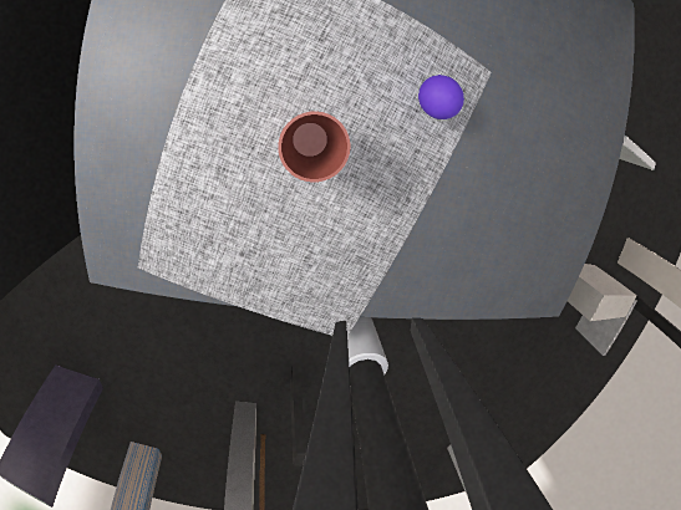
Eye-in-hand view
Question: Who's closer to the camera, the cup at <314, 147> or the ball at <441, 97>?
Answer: ball

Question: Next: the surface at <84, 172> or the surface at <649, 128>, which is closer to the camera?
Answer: surface at <84, 172>

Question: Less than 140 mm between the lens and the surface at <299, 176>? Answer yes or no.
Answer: No

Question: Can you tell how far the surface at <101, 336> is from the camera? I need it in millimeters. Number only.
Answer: 1373

